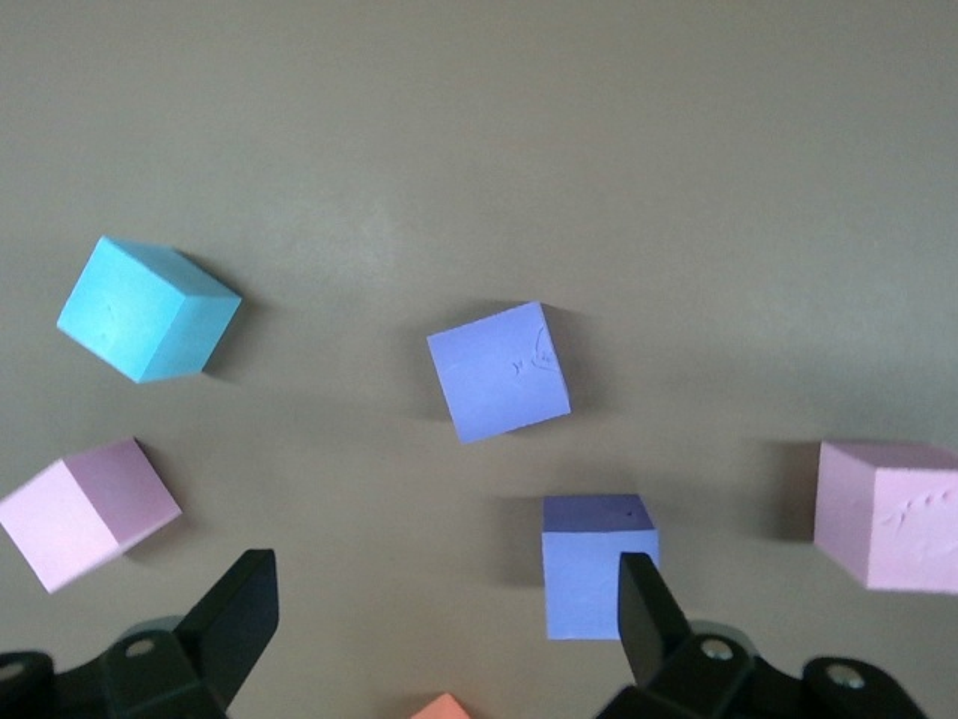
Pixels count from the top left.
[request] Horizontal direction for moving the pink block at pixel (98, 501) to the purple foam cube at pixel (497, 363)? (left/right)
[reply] right
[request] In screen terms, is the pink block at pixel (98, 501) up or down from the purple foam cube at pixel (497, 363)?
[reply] down
